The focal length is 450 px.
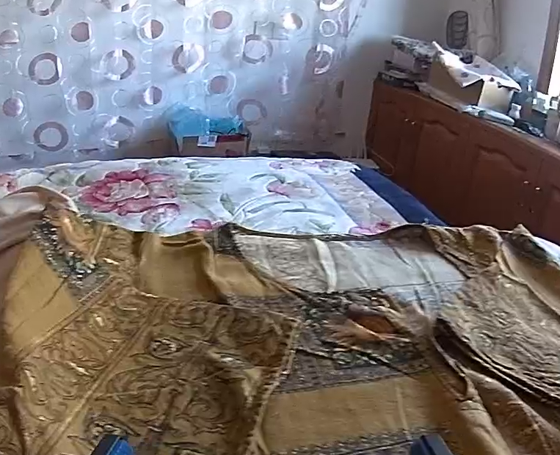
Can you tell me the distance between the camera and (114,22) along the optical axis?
5.742ft

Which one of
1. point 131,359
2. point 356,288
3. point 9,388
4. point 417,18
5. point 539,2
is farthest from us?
point 417,18

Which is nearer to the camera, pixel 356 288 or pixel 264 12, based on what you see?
pixel 356 288

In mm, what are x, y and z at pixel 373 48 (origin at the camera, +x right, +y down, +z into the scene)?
(471, -938, 2174)

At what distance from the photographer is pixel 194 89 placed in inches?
79.00

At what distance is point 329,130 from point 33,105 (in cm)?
140.2

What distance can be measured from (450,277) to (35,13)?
1968 millimetres

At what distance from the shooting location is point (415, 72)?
2.012 metres

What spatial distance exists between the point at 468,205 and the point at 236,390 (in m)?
1.682

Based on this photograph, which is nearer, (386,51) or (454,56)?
(454,56)

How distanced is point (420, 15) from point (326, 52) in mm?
609

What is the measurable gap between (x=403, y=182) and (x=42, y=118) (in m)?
1.684

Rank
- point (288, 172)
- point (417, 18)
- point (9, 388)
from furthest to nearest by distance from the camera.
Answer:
point (417, 18) > point (288, 172) > point (9, 388)

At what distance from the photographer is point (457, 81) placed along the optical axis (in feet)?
5.647

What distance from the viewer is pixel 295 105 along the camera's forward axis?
217.3 cm

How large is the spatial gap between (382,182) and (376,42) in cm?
107.4

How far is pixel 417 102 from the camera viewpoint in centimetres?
197.4

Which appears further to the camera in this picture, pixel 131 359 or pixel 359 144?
pixel 359 144

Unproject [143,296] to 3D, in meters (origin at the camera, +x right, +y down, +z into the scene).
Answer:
(-0.094, 0.046, 0.301)

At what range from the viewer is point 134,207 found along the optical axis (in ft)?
3.576

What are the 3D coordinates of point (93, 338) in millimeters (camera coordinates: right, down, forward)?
(-109, 61, 244)

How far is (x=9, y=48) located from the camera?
1614mm

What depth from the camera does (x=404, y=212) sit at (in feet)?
4.104
